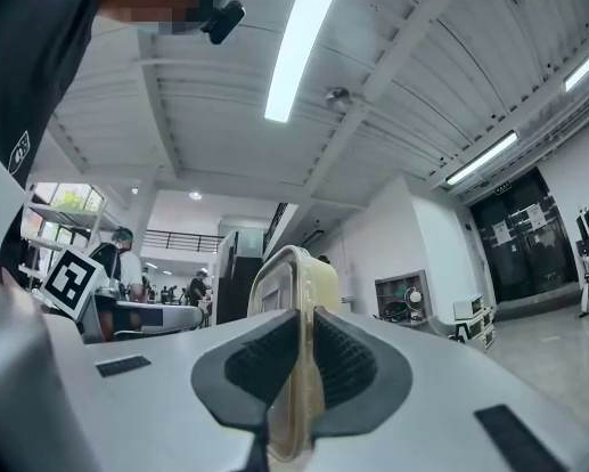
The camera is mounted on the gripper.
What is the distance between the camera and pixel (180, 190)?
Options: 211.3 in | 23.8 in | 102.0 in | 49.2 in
102.0 in
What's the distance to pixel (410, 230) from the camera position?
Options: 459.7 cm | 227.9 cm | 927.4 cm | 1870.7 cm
227.9 cm
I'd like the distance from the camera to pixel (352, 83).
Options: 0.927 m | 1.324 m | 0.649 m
1.324 m
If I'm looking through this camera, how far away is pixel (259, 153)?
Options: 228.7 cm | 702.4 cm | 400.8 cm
228.7 cm
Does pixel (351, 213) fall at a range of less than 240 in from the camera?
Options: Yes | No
Yes
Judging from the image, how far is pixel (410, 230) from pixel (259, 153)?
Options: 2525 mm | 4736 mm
2525 mm
